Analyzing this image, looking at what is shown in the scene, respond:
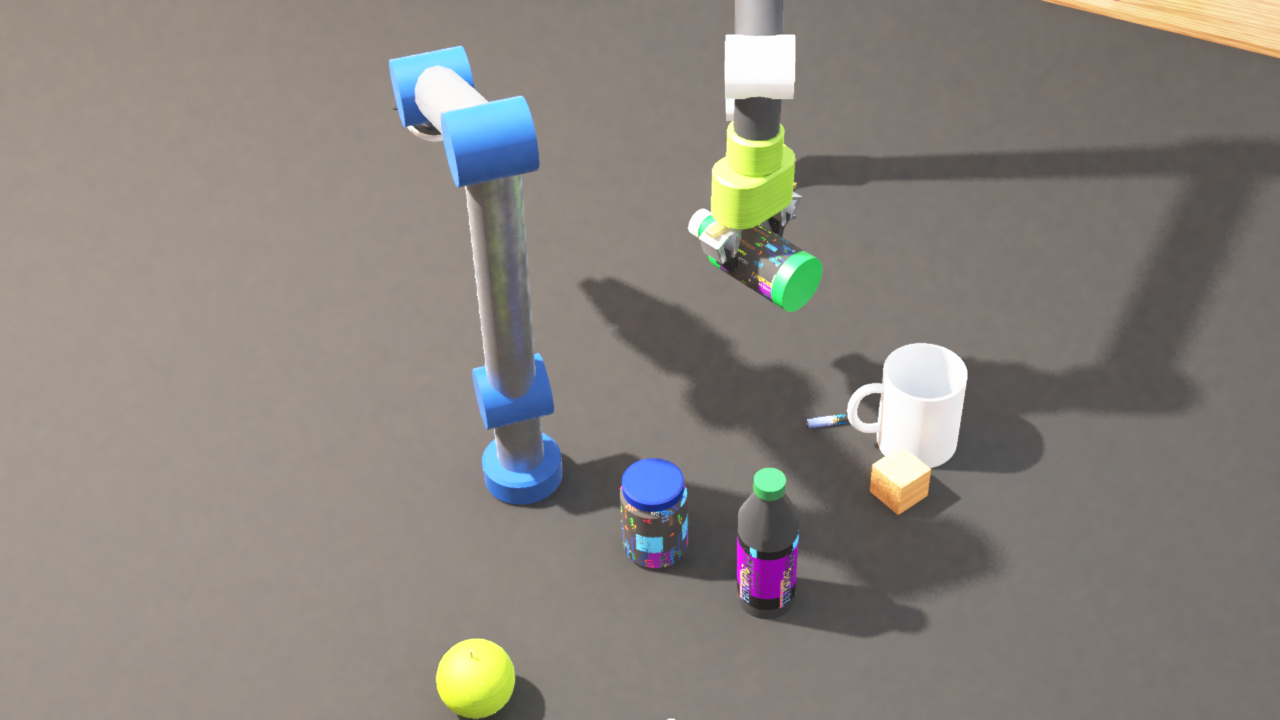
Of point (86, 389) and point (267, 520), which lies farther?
point (86, 389)

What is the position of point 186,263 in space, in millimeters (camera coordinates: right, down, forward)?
(-583, -124, 2005)

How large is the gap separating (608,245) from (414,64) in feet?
1.84

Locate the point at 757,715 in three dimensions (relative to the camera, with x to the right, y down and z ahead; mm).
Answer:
(112, 339, 1486)

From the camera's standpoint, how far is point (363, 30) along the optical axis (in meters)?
2.40

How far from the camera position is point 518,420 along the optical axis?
161.3cm

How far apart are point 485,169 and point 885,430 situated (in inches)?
23.56

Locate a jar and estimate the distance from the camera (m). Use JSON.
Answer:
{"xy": [654, 513], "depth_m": 1.557}

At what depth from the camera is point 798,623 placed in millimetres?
1562

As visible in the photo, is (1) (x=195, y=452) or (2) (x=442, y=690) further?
(1) (x=195, y=452)

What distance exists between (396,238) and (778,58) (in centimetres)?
73.0

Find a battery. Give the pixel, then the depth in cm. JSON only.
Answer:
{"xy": [826, 421], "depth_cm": 175.0}

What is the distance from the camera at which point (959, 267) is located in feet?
6.38

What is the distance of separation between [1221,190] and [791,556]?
90.6cm

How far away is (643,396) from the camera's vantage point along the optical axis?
180.1cm

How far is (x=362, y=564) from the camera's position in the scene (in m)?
1.64

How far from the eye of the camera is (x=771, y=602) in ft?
5.08

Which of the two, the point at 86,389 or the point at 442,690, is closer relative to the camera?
the point at 442,690

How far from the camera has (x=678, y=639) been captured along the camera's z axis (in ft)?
5.09
